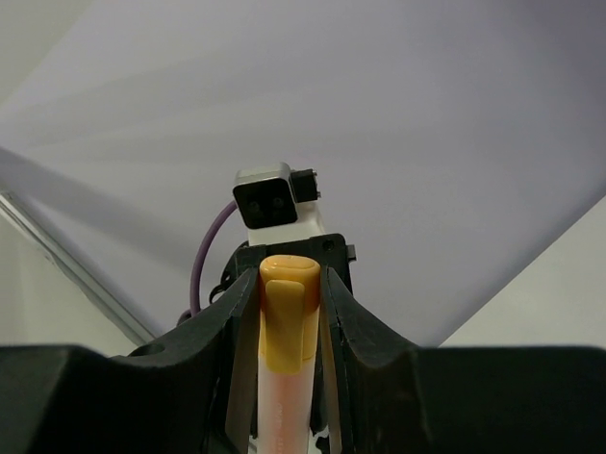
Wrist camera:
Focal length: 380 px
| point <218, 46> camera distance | 67.2 centimetres |
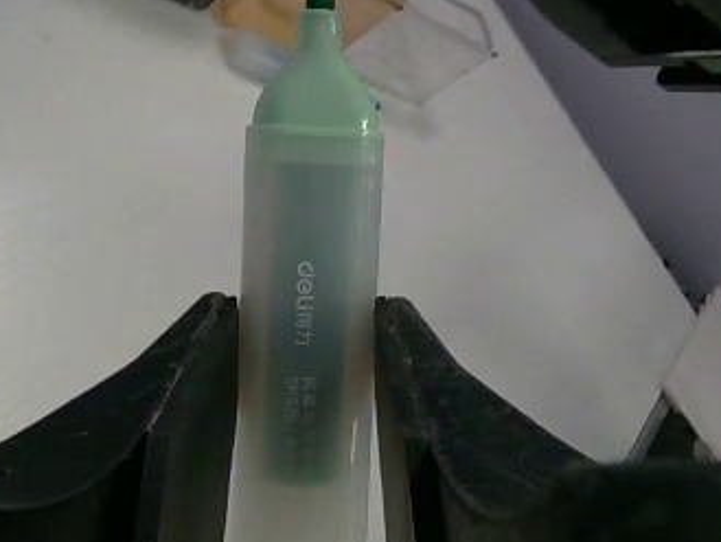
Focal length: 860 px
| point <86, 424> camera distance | 8.9 centimetres |
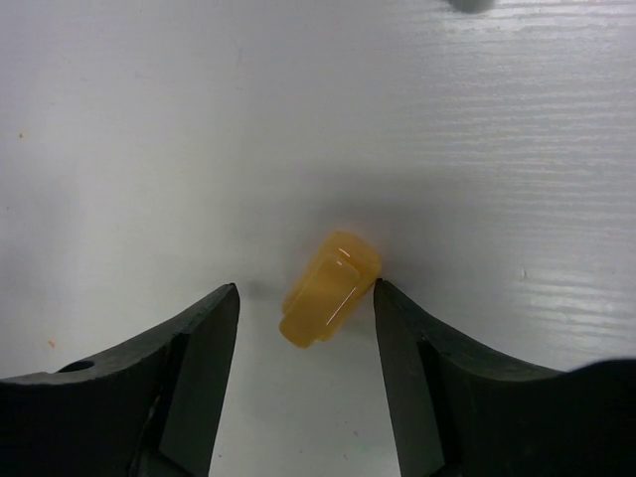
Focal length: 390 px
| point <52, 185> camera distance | 18.7 centimetres |
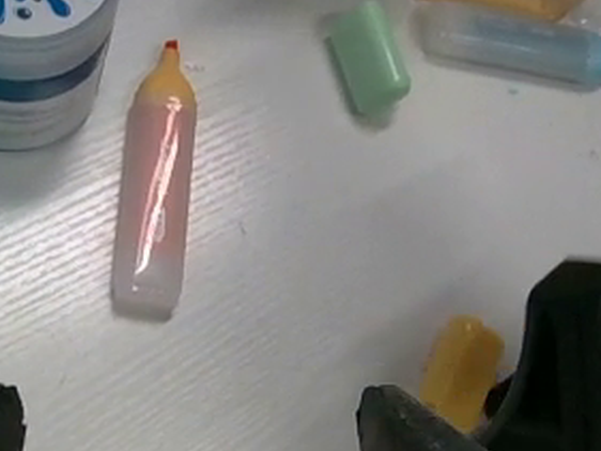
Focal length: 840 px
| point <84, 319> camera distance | 27.8 centimetres |
